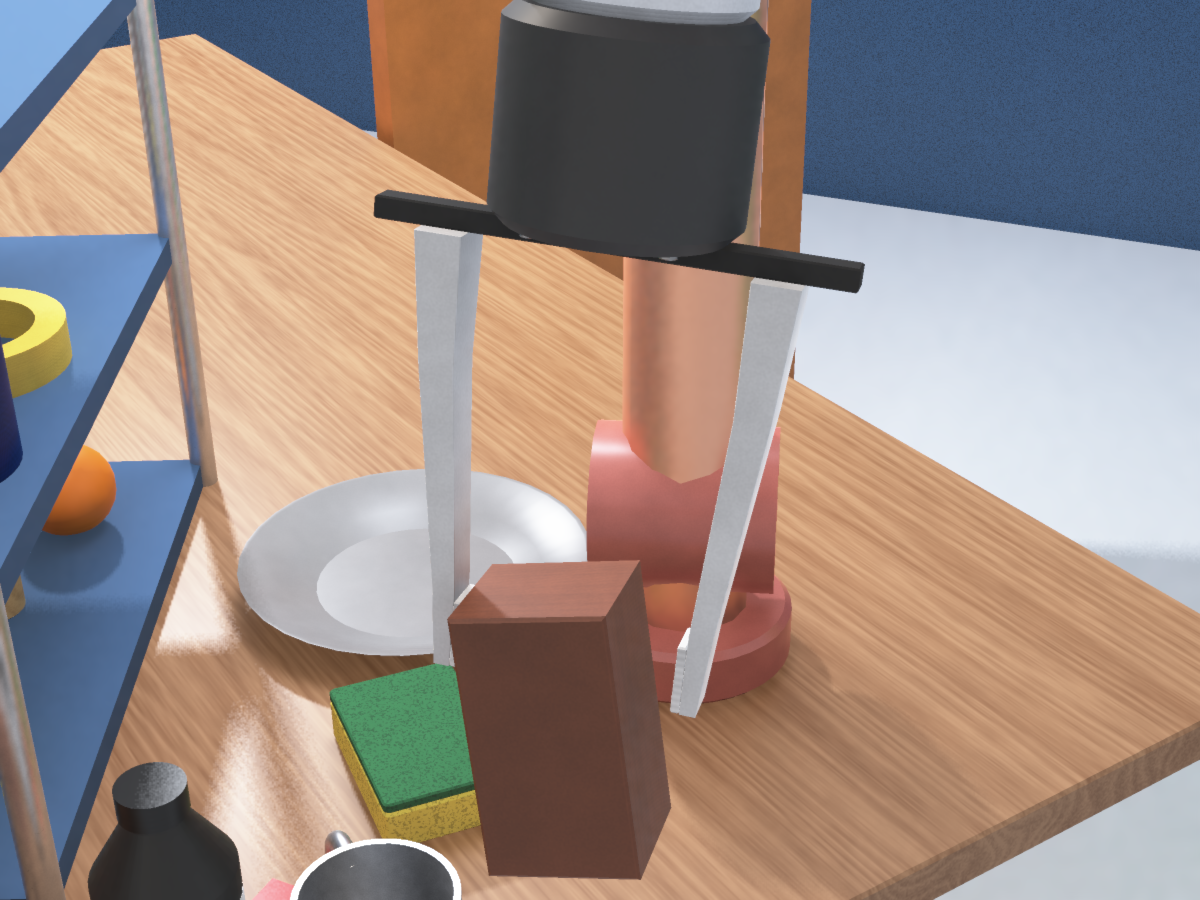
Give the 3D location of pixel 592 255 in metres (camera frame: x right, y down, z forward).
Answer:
(-0.009, -0.235, 2.113)

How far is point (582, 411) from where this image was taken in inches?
52.24

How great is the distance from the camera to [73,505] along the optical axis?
1.11 m

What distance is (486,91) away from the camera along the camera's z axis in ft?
6.37

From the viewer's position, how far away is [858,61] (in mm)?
3601

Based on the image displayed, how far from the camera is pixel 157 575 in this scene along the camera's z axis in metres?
1.10

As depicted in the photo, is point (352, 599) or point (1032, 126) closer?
point (352, 599)

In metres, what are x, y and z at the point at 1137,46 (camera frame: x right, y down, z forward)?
(1.032, -0.774, 3.350)

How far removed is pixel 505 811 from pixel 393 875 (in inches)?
13.91

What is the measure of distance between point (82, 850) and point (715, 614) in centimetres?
56.5

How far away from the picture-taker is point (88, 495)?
1115 millimetres

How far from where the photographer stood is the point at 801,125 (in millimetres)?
2215

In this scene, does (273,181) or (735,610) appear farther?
(273,181)

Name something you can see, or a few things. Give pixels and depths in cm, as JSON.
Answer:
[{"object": "plate", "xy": [377, 557], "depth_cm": 113.8}, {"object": "block", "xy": [562, 719], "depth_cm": 45.2}]

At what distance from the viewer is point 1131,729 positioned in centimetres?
97.6

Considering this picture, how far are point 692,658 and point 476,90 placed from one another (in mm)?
1556

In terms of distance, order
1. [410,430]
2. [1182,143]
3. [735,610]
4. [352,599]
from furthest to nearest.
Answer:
[1182,143]
[410,430]
[352,599]
[735,610]

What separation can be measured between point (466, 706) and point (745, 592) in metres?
0.55
